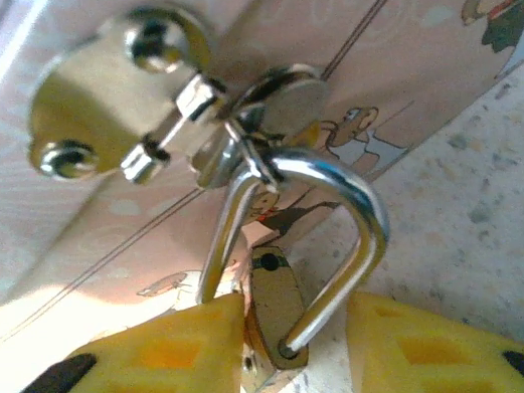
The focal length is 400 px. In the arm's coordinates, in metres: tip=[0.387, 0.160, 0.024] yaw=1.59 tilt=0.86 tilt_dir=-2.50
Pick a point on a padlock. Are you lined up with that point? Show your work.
Padlock: pixel (274, 307)
Where the gripper would land if lowered vertically: (295, 312)
Error right in the picture ≈ -0.003 m
Error up in the picture ≈ 0.001 m
Picture right, in the arm's axes = (cos(yaw), sin(yaw)) = (cos(1.59), sin(1.59)) = (-0.019, 1.000)
Picture up, in the arm's axes = (-sin(yaw), cos(yaw)) = (-1.000, -0.019)
Move = error right × picture right + error up × picture up = -0.003 × (-0.019, 1.000) + 0.001 × (-1.000, -0.019) = (-0.001, -0.003) m
Goal = tip + move = (0.387, 0.160) + (-0.001, -0.003) = (0.386, 0.157) m
Distance to move = √((-0.001)² + (-0.003)²) = 0.003 m
Lined up (within 0.02 m)? 0.003 < 0.02, so yes
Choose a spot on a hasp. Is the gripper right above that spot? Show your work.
Hasp: pixel (99, 91)
Where the gripper would land if lowered vertically: (295, 312)
Error right in the picture ≈ 0.022 m (measured parallel to the ground, though from here the point appears left of the landing spot)
Error up in the picture ≈ 0.029 m
Picture right, in the arm's axes = (cos(yaw), sin(yaw)) = (cos(1.59), sin(1.59)) = (-0.019, 1.000)
Picture up, in the arm's axes = (-sin(yaw), cos(yaw)) = (-1.000, -0.019)
Move = error right × picture right + error up × picture up = 0.022 × (-0.019, 1.000) + 0.029 × (-1.000, -0.019) = (-0.029, 0.021) m
Goal = tip + move = (0.387, 0.160) + (-0.029, 0.021) = (0.358, 0.181) m
Distance to move = √((-0.029)² + 0.021²) = 0.036 m
Lined up (within 0.02 m)? 0.036 ≥ 0.02, so no
